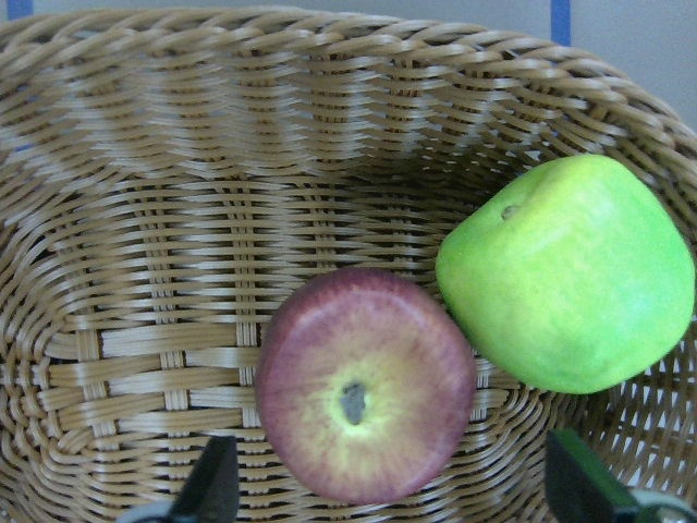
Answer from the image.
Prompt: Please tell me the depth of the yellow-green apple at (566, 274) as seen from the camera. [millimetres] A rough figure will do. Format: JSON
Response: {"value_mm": 162}

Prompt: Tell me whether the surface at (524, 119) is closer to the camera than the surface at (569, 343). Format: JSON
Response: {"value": false}

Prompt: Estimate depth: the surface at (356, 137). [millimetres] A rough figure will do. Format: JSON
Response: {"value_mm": 201}

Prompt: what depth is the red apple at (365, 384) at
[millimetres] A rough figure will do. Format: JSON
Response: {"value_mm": 153}

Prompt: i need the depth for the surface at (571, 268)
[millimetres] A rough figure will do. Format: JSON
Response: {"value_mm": 162}

